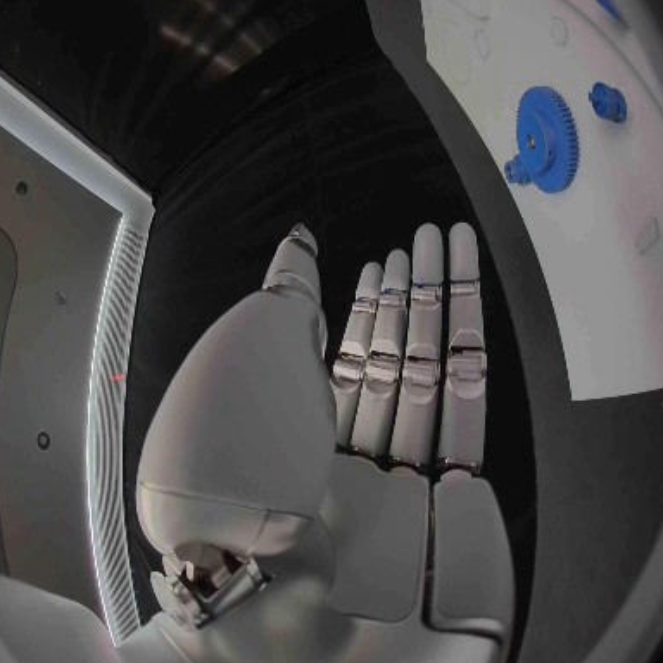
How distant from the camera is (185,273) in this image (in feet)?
3.04

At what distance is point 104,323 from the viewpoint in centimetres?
94.0

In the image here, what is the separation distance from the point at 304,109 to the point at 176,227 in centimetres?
83.8

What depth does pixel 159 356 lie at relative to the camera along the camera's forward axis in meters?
0.90

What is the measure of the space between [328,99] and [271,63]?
37.9 cm

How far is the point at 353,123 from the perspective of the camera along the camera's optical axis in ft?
2.35

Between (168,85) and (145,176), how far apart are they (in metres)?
0.67

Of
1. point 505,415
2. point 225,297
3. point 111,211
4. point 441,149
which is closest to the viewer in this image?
point 505,415

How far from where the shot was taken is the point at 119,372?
3.243 feet

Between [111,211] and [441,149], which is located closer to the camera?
[441,149]

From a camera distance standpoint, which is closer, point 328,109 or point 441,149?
point 441,149

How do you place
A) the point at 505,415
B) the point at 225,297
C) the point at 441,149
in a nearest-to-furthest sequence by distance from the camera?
the point at 505,415 → the point at 441,149 → the point at 225,297

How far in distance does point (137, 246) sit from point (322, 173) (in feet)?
4.37

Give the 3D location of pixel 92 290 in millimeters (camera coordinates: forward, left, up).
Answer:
(887, 1339, 168)

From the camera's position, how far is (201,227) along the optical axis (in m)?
0.95

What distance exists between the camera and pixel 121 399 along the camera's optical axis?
0.97m

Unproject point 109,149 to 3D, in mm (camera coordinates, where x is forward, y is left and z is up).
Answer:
(904, 1417, 948)

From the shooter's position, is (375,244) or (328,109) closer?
(375,244)

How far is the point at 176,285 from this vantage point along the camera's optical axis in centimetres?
94.1

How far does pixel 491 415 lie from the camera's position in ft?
1.41

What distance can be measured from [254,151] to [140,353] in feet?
3.31

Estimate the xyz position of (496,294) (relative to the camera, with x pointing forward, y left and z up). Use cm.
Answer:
(46.4, -37.4, 6.2)

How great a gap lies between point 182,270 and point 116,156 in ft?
3.28
